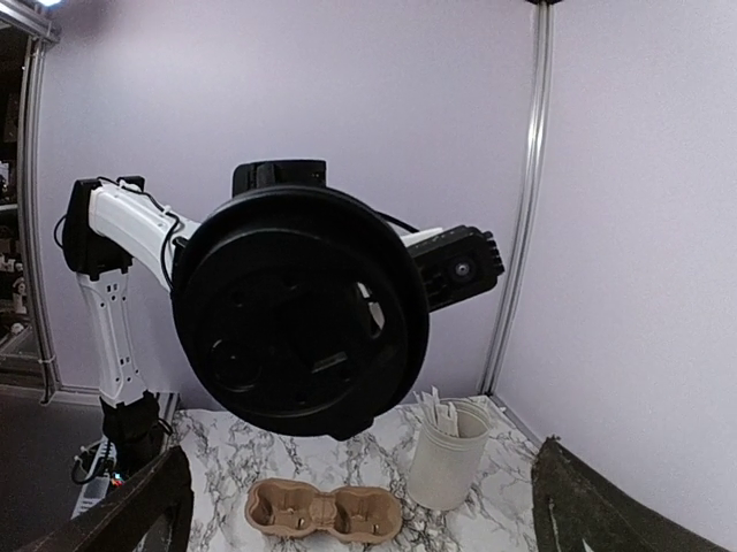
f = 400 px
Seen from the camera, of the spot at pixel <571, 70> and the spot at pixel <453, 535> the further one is the spot at pixel <571, 70>.
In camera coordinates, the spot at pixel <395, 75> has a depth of 0.703 m.
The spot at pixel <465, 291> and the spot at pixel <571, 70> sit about 0.763 m from each other.
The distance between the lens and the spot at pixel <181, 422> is 0.675 m.
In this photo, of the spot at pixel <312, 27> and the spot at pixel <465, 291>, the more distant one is the spot at pixel <312, 27>.
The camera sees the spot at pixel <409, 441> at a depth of 0.715 m.
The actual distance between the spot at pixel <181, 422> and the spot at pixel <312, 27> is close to 0.788 m.
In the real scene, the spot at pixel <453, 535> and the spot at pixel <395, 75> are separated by 0.803 m, point to point.
